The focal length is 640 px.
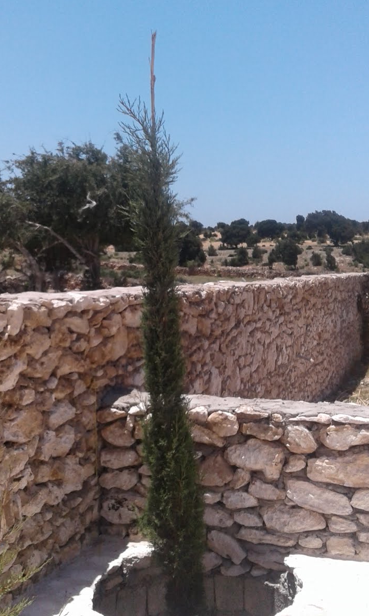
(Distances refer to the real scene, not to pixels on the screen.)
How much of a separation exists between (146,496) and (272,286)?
4.26 m

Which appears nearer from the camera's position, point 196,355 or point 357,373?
point 196,355

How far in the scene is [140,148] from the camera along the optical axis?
3838 millimetres

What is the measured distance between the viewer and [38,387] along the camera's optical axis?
146 inches

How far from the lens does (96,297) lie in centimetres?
426

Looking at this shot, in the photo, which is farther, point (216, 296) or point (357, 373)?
point (357, 373)

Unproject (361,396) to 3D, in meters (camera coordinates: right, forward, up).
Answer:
(3.22, 11.82, -1.59)

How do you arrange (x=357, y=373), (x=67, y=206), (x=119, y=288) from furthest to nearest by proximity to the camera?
(x=67, y=206)
(x=357, y=373)
(x=119, y=288)

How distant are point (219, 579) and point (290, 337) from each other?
517 centimetres

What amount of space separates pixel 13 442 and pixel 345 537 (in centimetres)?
204

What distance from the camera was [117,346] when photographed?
4508 mm

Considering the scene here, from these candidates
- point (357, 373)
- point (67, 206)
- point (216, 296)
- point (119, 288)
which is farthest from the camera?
point (67, 206)

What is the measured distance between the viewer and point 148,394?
4.13 m

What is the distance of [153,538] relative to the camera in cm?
386

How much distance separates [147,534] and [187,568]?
0.32 m

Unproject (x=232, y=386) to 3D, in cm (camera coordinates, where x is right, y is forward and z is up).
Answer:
(48, 657, -79)

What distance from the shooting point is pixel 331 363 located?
12.2 m

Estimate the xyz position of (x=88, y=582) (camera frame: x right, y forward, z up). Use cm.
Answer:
(-55, 375, -158)

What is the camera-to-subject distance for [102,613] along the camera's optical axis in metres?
3.89

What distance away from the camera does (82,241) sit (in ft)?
63.3

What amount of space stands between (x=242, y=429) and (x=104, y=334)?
3.66 ft

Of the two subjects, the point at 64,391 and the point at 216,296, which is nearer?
the point at 64,391

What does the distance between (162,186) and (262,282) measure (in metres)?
4.31
